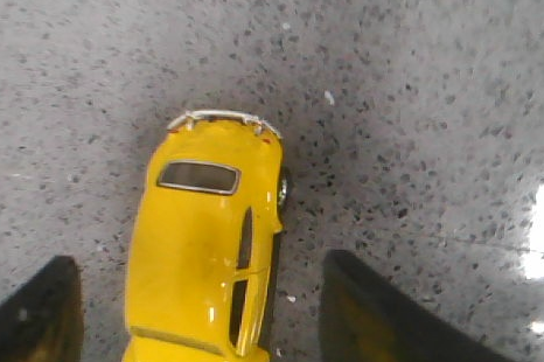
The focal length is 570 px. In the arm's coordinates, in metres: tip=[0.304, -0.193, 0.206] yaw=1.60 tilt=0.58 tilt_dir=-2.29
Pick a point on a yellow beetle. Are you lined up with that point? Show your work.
Yellow beetle: at (201, 264)
Spot straight below the gripper: (299, 264)
Gap right in the picture ≈ -0.020 m
Gap up in the picture ≈ 0.003 m
Picture right, in the arm's axes = (cos(yaw), sin(yaw)) = (cos(1.60), sin(1.60)) = (-0.029, 1.000)
Picture up, in the arm's axes = (-sin(yaw), cos(yaw)) = (-1.000, -0.029)
Move = gap right × picture right + gap up × picture up = -0.020 × (-0.029, 1.000) + 0.003 × (-1.000, -0.029) = (-0.002, -0.020) m
Goal = tip + move = (0.304, -0.193) + (-0.002, -0.020) = (0.302, -0.213) m
Distance to move = √((-0.002)² + (-0.020)²) = 0.02010 m
Lined up (within 0.02 m)? 0.02010 ≥ 0.02, so no
